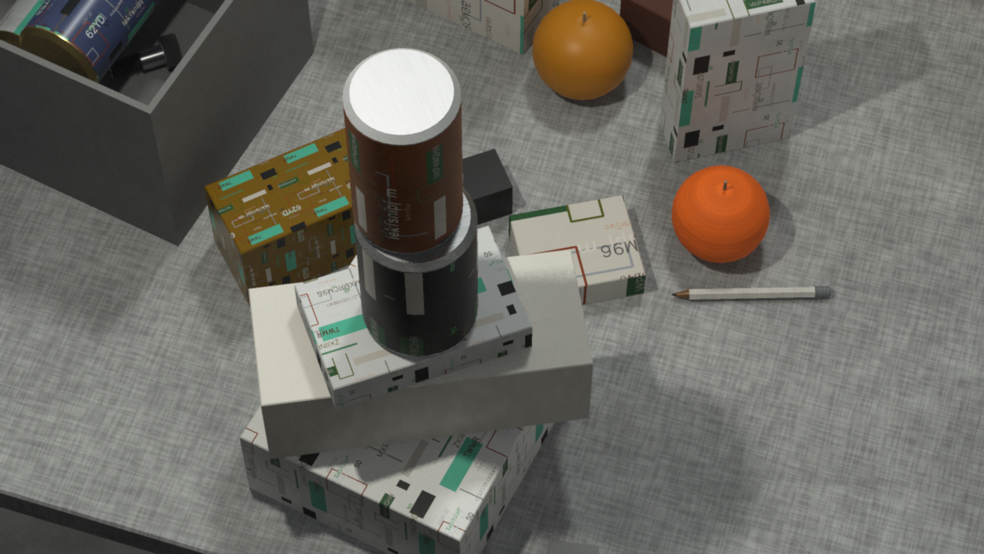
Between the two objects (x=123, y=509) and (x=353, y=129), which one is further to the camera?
(x=123, y=509)

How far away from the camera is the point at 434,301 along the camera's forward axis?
4.684 feet

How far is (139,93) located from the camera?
5.935 feet

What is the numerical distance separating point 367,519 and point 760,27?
0.441m

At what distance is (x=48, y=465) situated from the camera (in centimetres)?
164.8

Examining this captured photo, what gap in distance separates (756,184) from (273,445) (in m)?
0.410

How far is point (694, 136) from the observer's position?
1756 mm

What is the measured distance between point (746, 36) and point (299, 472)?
0.439 meters

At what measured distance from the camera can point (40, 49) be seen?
1.705 m

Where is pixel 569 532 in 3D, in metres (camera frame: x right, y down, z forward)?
(0.053, 0.176, 1.622)

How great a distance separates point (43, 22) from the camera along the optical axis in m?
1.692

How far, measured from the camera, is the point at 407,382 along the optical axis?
150.1cm

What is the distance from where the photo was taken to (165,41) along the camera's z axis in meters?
1.804

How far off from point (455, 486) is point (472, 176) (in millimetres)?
276

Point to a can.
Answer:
(404, 149)

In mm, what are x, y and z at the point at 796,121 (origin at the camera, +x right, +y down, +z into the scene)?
(233, -118, 1800)

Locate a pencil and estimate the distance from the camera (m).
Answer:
[755,292], 1.712 m

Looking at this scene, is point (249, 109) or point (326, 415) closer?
point (326, 415)

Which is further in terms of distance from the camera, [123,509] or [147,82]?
[147,82]
